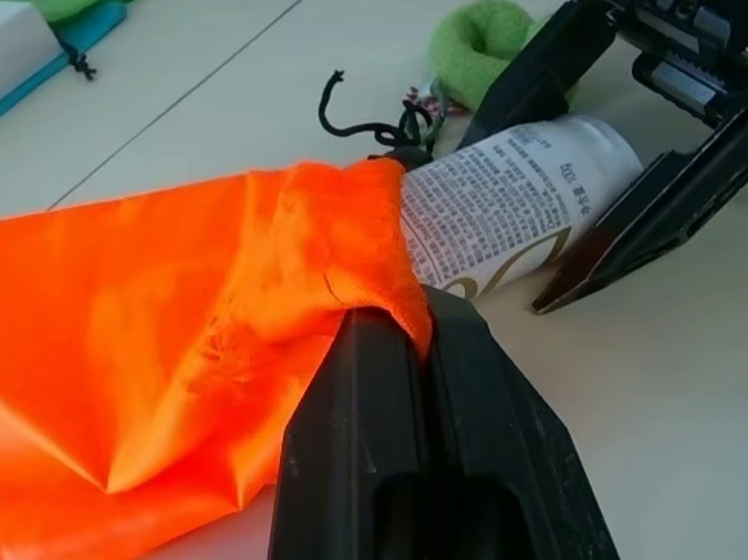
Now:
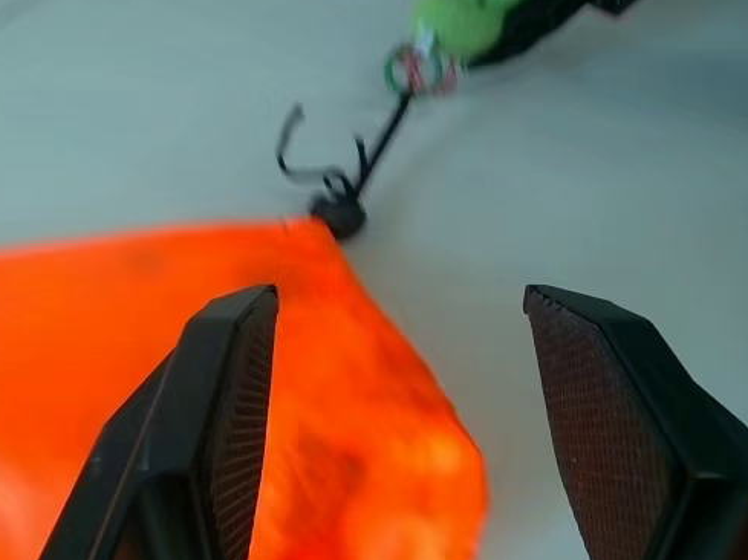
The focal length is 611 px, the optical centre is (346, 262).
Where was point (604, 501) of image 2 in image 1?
on the gripper
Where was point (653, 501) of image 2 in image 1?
on the gripper
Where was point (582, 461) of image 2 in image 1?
on the gripper
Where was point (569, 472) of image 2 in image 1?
on the gripper
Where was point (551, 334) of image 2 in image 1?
on the gripper
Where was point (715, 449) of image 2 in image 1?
on the gripper
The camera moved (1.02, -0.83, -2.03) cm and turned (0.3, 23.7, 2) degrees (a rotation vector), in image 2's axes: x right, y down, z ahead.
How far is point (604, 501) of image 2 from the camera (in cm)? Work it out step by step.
In image 1: it moves with the camera, so can't triangulate
Estimated depth ≈ 7.5 cm
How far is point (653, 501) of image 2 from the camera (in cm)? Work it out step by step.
In image 1: it moves with the camera, so can't triangulate
Estimated depth ≈ 6.4 cm
